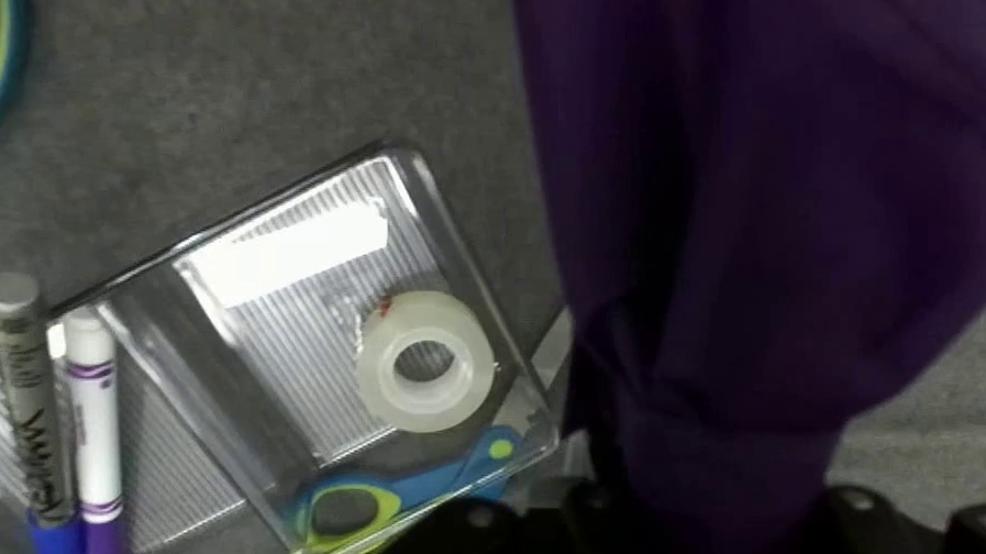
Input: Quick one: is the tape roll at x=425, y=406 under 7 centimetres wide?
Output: Yep.
